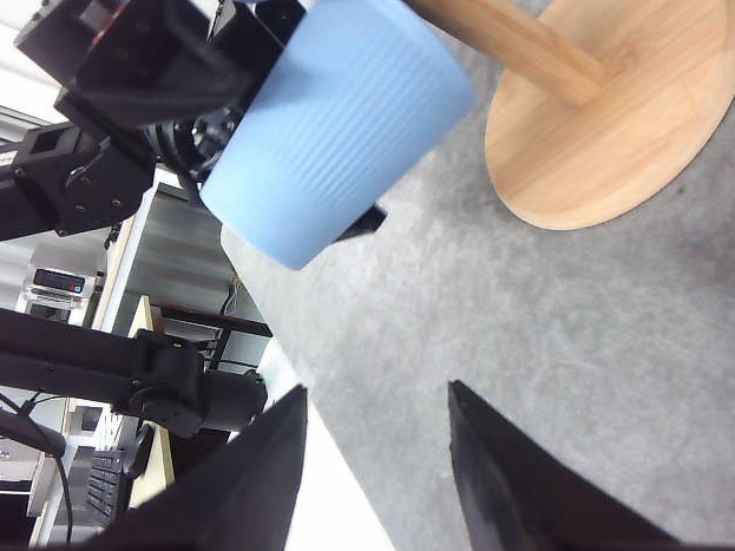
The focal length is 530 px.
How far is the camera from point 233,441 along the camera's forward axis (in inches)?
3.73

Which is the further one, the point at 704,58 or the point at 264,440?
the point at 704,58

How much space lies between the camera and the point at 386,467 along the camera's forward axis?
1.199 ft

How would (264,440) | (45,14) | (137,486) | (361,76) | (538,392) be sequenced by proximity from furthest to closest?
(137,486)
(538,392)
(45,14)
(361,76)
(264,440)

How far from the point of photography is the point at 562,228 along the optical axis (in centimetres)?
27.9

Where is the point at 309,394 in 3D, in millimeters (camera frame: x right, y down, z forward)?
(-53, 109, 491)

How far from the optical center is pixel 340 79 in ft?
0.610

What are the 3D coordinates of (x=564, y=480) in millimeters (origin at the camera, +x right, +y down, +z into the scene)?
(30, 31, 82)

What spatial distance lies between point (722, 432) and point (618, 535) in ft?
0.539

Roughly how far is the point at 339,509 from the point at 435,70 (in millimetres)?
333

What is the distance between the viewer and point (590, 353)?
25.2 cm

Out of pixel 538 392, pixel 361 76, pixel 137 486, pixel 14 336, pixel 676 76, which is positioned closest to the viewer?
pixel 361 76

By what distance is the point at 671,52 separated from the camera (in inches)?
9.37

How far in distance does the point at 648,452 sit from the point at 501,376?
0.290 ft

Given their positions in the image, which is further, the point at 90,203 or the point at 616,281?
the point at 90,203

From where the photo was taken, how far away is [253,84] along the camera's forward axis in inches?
8.39

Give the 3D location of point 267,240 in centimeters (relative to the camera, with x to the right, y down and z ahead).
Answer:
(-4.2, -1.5, 22.3)

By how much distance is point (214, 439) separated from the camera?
839mm

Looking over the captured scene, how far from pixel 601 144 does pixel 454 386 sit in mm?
188

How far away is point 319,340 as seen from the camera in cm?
50.1

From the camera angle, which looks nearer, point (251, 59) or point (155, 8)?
point (155, 8)

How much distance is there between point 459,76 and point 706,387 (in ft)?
0.496

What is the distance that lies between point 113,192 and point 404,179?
221 millimetres
